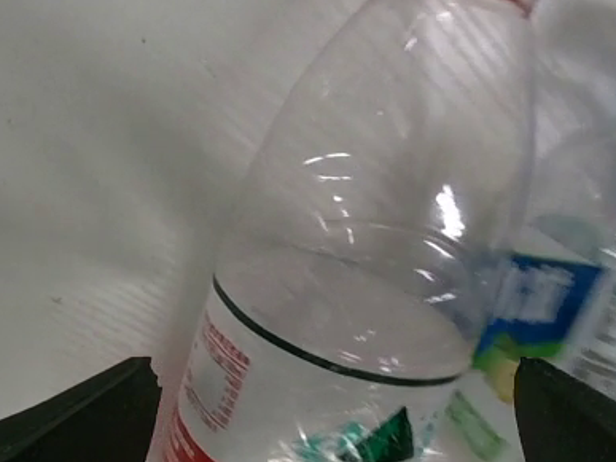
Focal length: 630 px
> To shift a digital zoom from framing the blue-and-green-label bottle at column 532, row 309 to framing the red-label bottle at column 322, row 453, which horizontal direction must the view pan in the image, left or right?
left
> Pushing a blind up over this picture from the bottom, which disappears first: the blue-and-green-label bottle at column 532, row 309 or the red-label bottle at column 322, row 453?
the red-label bottle
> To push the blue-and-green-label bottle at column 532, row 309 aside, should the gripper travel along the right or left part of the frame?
right
